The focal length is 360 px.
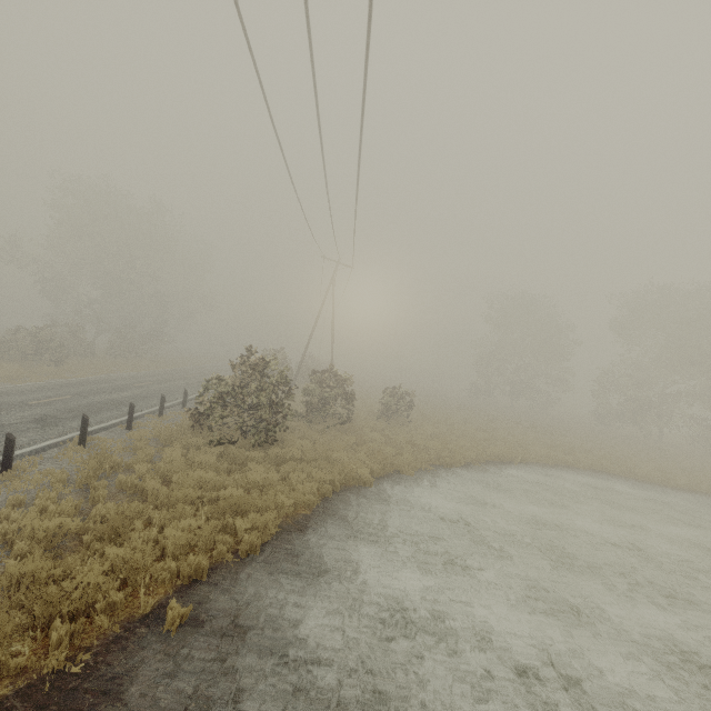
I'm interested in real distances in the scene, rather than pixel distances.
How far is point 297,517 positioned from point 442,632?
4.29 metres

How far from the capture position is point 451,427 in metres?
23.4

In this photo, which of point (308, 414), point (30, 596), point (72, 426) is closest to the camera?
point (30, 596)

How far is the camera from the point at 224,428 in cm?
1490

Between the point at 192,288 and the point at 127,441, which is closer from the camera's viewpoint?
the point at 127,441

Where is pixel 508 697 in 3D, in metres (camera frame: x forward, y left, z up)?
(5.09, -2.19, -4.89)

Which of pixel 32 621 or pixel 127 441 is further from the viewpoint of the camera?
pixel 127 441

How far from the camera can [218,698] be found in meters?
4.38

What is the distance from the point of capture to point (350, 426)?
58.5ft

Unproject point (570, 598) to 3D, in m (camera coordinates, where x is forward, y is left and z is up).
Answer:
(7.71, -4.67, -5.27)

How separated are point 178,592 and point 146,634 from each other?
0.88m

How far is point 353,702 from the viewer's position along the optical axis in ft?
15.2

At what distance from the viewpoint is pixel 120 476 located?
29.2 feet

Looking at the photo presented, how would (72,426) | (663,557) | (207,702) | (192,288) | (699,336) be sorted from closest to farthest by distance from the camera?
(207,702), (663,557), (72,426), (699,336), (192,288)

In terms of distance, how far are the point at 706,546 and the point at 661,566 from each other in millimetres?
3565

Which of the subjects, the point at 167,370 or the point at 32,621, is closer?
the point at 32,621

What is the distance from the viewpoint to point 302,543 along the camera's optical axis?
799 cm

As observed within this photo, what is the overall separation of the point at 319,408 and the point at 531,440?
14189mm

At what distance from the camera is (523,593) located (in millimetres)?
7602

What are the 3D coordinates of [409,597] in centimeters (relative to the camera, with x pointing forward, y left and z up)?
(688, -104, -467)

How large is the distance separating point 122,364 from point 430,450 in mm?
27998

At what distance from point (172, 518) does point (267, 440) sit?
17.6 ft

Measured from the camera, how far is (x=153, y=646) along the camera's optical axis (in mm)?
4910
